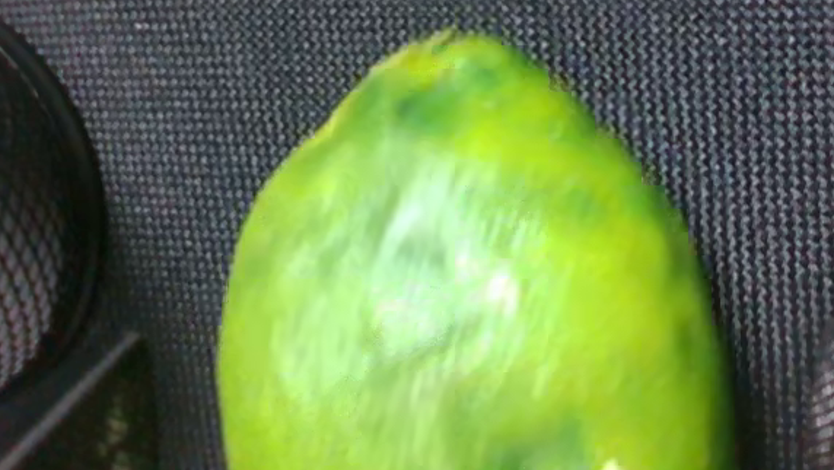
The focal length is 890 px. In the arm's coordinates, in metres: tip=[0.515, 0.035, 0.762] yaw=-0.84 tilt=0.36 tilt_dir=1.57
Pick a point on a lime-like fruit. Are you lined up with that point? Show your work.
Lime-like fruit: at (470, 295)
Going straight down, the gripper lands at: (476, 384)
Error right in the image ≈ 0.004 m
Error up in the image ≈ 0.021 m
Image right, in the arm's axes = (cos(yaw), sin(yaw)) = (cos(-0.84), sin(-0.84)) = (0.667, -0.745)
Image up, in the arm's axes = (-sin(yaw), cos(yaw)) = (0.745, 0.667)
Move = error right × image right + error up × image up = 0.004 × (0.667, -0.745) + 0.021 × (0.745, 0.667) = (0.018, 0.011) m
New position = tip + move = (0.515, 0.035) + (0.018, 0.011) = (0.533, 0.046) m
Length of the move = √(0.018² + 0.011²) = 0.021 m
Lined up (within 0.02 m)? 0.021 ≥ 0.02, so no
